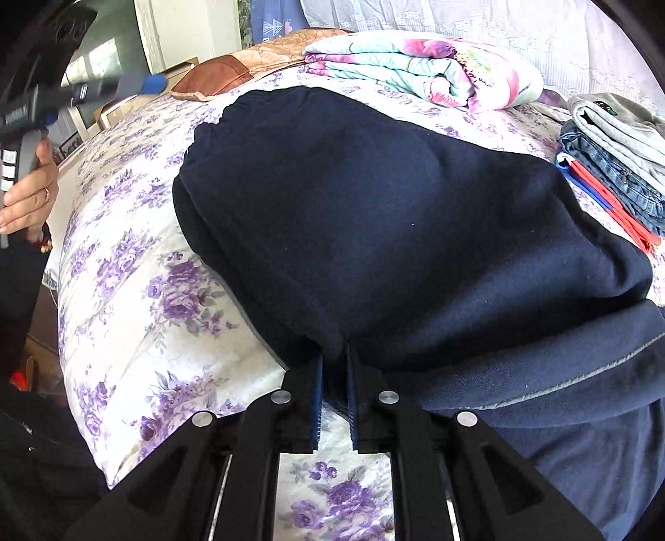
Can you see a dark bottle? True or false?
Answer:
false
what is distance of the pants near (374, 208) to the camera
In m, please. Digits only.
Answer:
0.15
